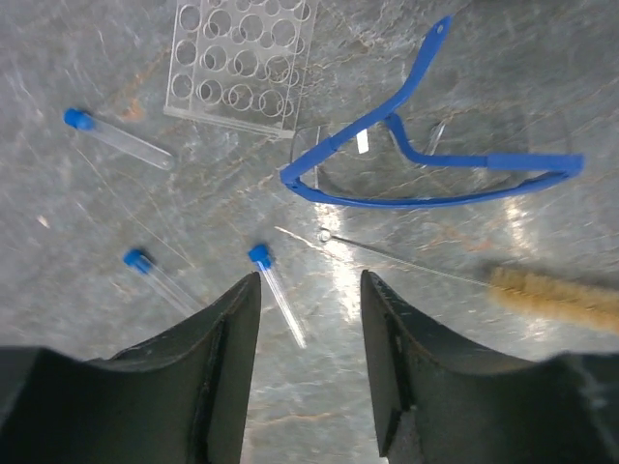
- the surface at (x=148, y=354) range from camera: 7.3 cm
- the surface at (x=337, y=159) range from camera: 24.8 cm
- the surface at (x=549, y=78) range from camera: 21.4 cm
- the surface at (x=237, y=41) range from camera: 24.2 cm
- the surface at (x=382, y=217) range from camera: 25.1 cm
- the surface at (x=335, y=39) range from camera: 23.3 cm
